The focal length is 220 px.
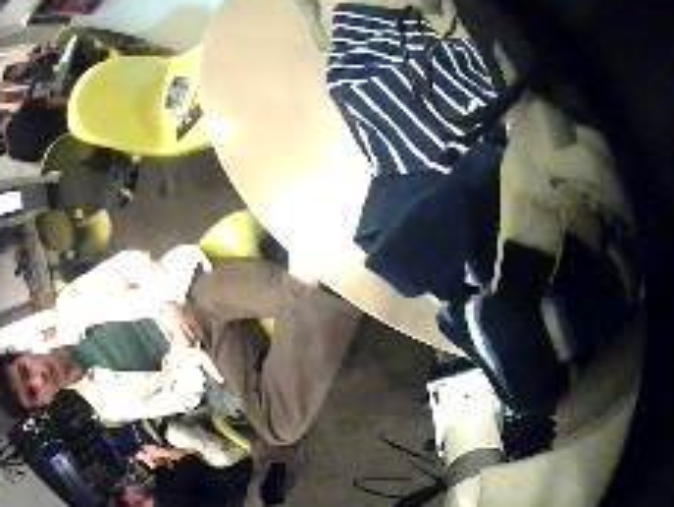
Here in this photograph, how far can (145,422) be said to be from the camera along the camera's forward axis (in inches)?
24.52

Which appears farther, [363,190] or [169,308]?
[169,308]

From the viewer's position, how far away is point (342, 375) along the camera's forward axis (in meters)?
1.163

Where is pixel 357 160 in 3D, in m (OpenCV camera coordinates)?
(0.030, -0.114, 0.282)

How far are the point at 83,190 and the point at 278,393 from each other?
3571 millimetres

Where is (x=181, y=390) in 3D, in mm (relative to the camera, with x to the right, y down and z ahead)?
(-485, 437, 493)

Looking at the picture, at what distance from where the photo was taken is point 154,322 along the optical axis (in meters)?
0.481

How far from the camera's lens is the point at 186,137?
688mm

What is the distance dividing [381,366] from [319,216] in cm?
106.7

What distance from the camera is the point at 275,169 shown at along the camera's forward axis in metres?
0.305

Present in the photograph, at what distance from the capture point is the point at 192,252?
58.3 cm

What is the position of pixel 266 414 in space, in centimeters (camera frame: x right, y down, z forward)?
(-13.1, 34.2, 37.3)

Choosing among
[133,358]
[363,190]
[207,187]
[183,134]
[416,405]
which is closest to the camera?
[363,190]

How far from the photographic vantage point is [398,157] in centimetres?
26.6

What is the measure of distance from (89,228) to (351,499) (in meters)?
3.786

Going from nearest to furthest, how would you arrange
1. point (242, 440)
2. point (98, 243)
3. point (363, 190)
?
point (363, 190)
point (242, 440)
point (98, 243)

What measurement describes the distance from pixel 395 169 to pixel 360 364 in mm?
1110

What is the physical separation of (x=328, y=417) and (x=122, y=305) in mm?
1342

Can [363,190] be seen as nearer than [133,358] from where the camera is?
Yes

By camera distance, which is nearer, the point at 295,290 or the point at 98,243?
the point at 295,290

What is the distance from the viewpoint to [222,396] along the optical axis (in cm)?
87.2

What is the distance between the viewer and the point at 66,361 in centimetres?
24.2

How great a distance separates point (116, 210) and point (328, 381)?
2.533 meters
